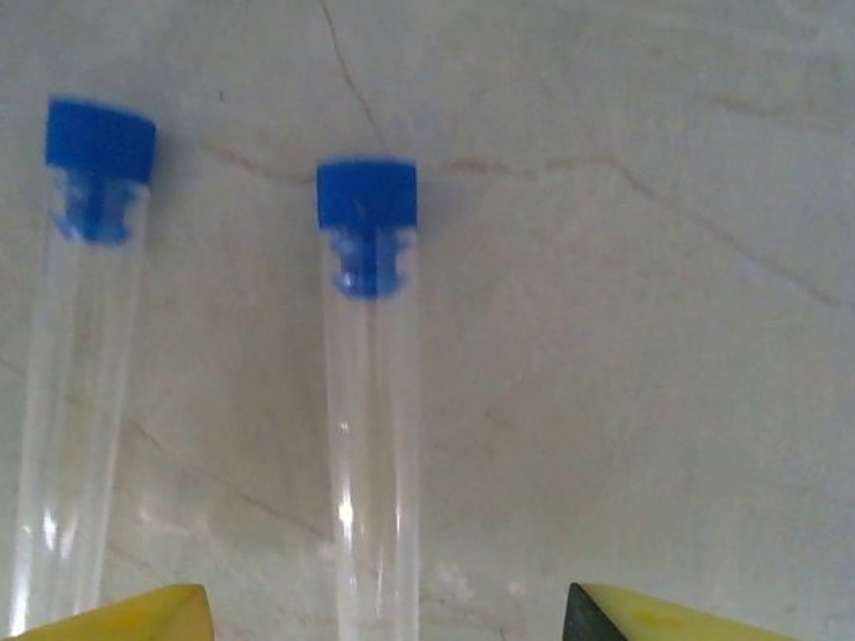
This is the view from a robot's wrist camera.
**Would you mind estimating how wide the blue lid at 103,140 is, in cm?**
1.0

